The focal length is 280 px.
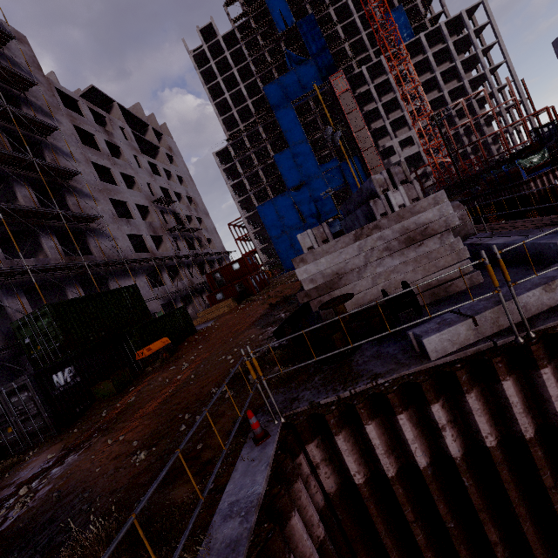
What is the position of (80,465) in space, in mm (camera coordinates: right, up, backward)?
(-4815, -4519, -6773)

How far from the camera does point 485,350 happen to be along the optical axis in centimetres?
425

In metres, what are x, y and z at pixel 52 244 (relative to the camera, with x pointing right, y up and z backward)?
(-16.40, 2.50, -20.22)

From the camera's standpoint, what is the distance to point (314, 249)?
721 centimetres

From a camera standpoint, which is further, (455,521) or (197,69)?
(197,69)

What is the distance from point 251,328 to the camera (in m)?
14.2

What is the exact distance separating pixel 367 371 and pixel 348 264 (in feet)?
9.52

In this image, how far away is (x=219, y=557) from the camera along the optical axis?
2807 millimetres

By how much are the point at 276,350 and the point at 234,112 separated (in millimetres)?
71732

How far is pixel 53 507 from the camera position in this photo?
5.46 metres

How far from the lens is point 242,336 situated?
493 inches

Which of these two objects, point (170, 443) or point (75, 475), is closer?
point (170, 443)

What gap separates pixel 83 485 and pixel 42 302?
20.4 meters

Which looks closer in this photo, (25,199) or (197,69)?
(25,199)

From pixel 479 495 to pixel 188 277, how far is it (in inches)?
1420

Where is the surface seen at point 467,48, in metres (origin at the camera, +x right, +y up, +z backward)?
(40.85, 49.90, -60.38)

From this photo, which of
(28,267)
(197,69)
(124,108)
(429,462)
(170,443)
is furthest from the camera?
(197,69)

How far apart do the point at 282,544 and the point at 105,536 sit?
2.51 metres

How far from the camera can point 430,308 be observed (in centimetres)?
653

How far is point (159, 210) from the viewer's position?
37.5 m

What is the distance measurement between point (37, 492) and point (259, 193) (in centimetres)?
6496

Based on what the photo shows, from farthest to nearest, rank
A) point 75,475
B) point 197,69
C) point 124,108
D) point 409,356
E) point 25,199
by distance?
point 197,69 > point 124,108 > point 25,199 > point 75,475 > point 409,356

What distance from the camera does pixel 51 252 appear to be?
19828 millimetres
